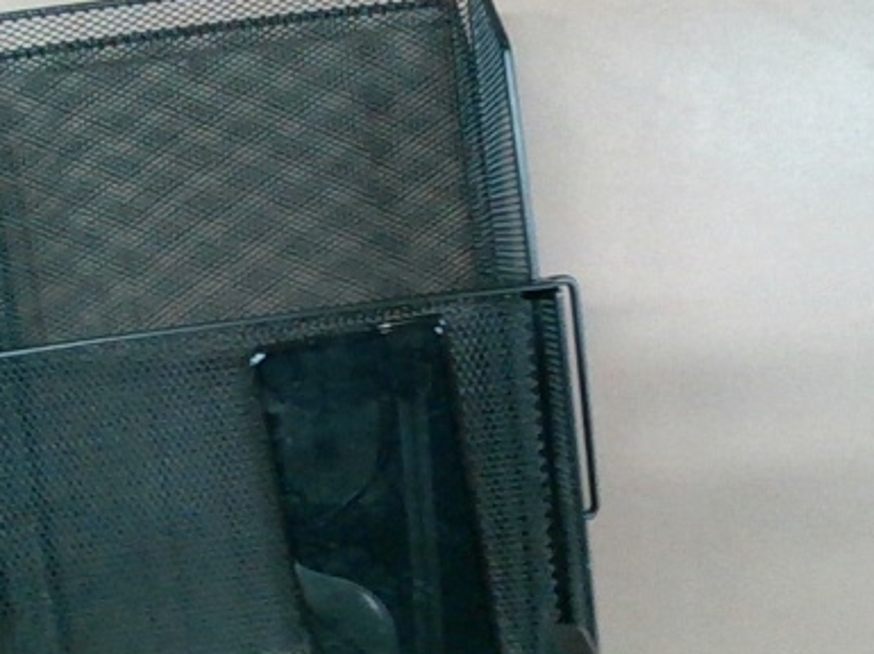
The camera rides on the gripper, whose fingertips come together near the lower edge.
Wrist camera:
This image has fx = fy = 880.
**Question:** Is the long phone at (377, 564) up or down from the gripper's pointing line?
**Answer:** down

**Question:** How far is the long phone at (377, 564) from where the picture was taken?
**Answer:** about 12.4 inches

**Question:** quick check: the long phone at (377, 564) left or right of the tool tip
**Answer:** right

